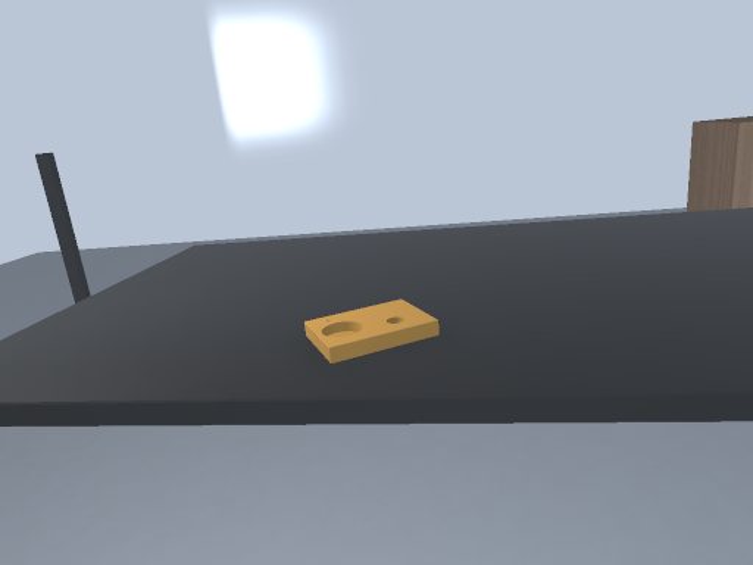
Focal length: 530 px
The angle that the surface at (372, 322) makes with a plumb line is 90 degrees.
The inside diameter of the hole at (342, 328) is 0.05 metres.
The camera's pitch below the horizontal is 16 degrees.
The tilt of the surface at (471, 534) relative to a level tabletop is 0 degrees.
